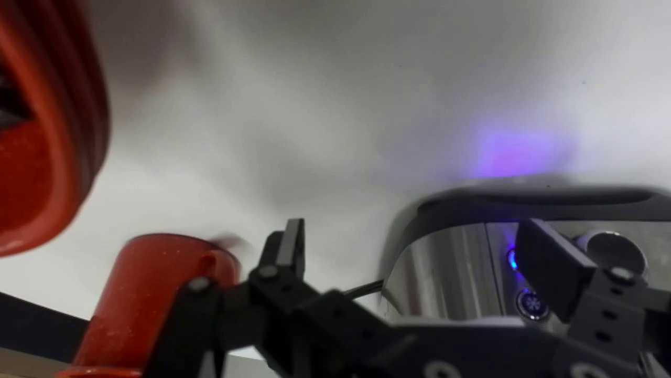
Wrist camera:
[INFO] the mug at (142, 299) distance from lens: 20.5 centimeters.
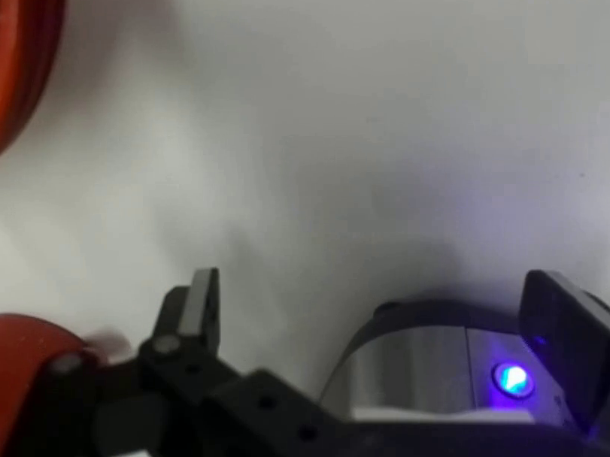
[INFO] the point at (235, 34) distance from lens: 15.4 centimeters.
